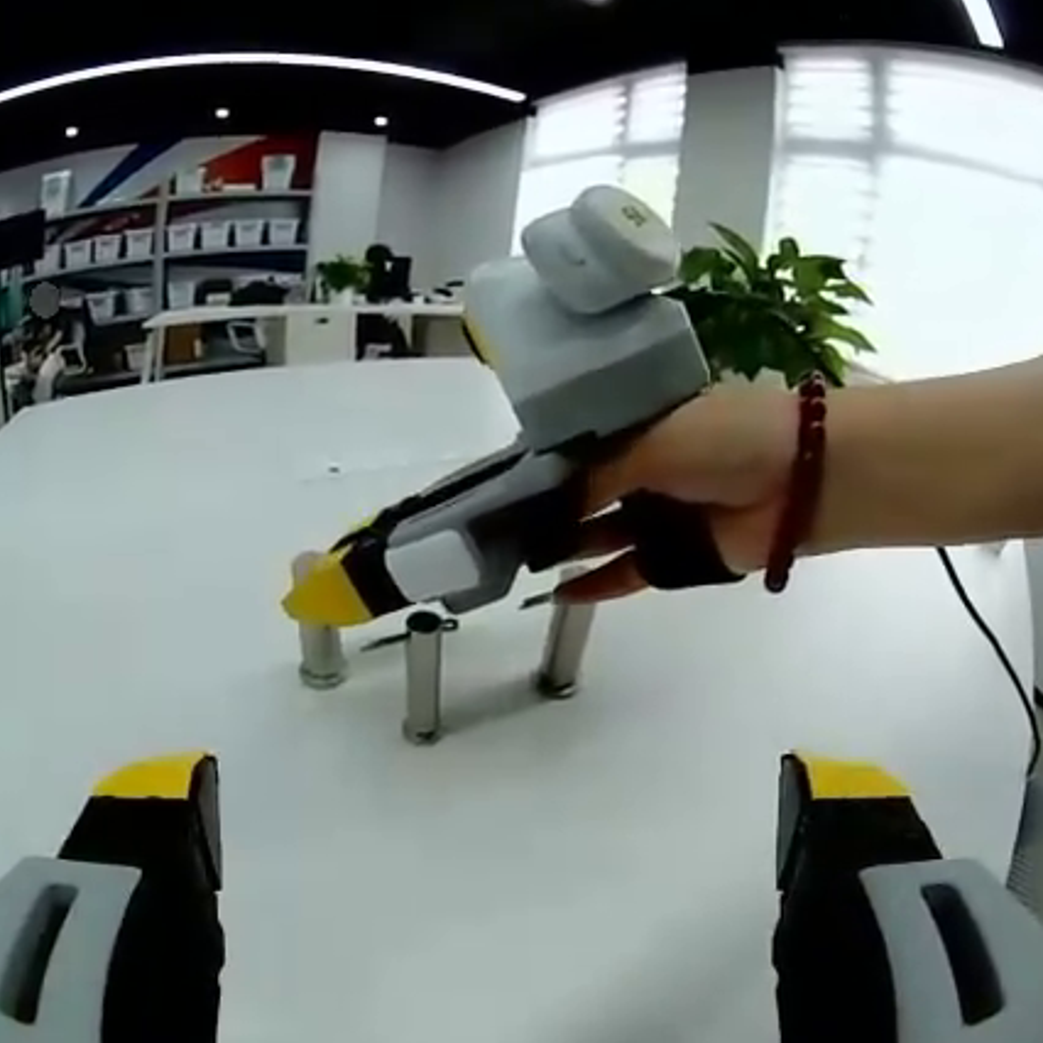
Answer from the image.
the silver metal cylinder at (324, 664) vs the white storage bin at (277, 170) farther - the white storage bin
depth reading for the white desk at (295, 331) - 256.3 cm
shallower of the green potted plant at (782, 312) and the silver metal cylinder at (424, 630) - the silver metal cylinder
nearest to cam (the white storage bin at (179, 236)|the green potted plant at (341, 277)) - the green potted plant
